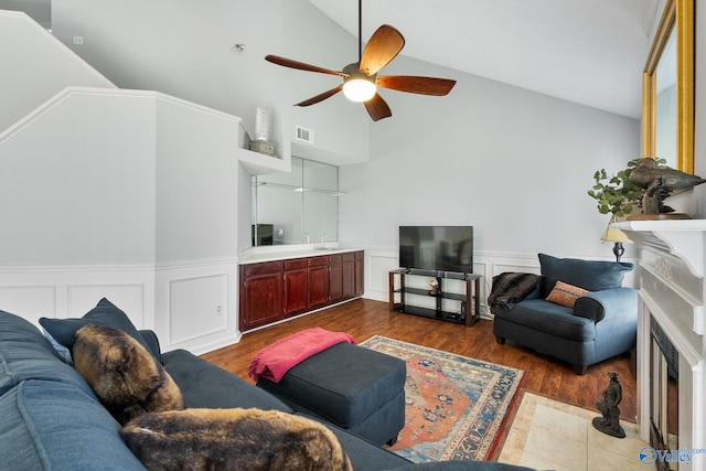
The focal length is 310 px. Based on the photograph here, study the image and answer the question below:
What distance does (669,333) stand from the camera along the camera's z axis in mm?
1206

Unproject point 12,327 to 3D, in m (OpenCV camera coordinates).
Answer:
(-1.17, 0.31, 1.07)

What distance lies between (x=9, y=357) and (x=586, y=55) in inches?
141

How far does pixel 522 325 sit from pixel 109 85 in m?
5.04

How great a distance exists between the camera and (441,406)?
2.26 metres

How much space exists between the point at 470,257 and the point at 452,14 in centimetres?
273

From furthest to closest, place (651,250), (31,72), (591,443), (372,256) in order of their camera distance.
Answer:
(372,256)
(31,72)
(591,443)
(651,250)

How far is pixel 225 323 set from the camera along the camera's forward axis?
11.2ft

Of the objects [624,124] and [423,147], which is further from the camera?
[423,147]

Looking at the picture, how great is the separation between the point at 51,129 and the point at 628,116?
18.5 ft

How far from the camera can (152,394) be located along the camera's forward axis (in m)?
0.94

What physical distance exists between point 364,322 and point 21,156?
380 centimetres

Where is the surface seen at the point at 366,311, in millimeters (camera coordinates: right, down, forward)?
(210, 1161, 4738)

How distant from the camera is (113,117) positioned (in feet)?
9.00

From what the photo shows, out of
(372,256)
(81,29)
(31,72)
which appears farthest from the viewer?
(372,256)

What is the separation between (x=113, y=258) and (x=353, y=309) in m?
3.15

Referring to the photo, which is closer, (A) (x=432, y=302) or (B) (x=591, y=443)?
(B) (x=591, y=443)

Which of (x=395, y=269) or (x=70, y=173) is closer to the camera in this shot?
(x=70, y=173)

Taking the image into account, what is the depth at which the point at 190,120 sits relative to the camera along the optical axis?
3.07 metres

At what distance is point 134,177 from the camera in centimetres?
280

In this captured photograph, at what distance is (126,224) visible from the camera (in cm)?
279

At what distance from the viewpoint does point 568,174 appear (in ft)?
12.3

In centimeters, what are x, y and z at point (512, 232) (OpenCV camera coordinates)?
(213, -4, 415)
